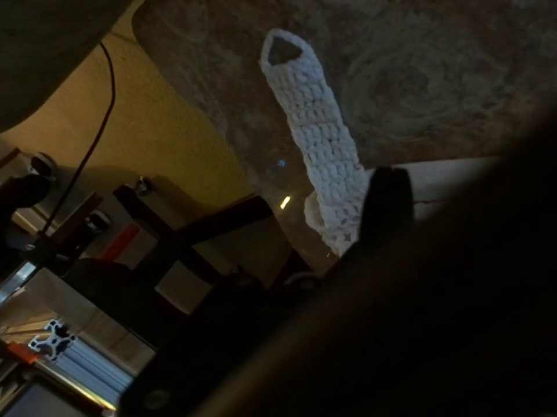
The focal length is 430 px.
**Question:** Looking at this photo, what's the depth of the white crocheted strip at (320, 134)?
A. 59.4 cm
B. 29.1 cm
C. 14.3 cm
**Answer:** B.

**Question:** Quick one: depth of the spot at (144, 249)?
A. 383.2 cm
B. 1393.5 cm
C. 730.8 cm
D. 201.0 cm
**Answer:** D.

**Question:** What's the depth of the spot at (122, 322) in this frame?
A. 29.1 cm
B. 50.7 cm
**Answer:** B.

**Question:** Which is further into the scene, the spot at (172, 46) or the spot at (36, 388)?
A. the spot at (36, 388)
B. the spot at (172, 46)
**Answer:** A.

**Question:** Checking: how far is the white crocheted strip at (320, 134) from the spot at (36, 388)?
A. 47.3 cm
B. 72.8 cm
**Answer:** B.

